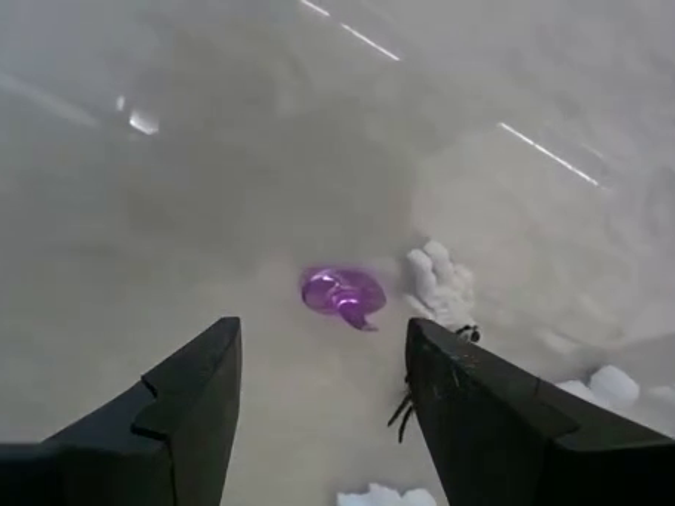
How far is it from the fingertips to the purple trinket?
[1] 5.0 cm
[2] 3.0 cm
[2] 3.0 cm
